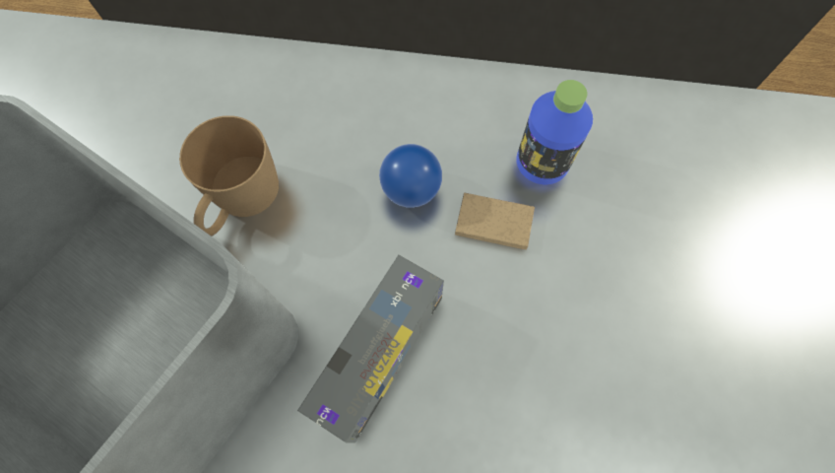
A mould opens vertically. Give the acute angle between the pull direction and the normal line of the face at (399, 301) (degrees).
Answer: 0°
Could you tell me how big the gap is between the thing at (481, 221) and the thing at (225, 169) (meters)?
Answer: 0.212 metres
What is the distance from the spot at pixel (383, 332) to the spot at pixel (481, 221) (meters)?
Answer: 0.183 metres
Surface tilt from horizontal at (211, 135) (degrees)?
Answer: 87°
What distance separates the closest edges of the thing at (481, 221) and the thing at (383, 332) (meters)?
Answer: 0.073 metres
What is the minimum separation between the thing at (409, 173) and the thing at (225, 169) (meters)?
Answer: 0.118 metres
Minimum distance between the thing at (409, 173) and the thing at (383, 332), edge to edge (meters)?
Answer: 0.072 metres
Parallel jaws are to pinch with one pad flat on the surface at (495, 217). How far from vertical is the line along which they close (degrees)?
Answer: 0°
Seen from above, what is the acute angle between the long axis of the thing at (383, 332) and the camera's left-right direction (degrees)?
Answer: 59°
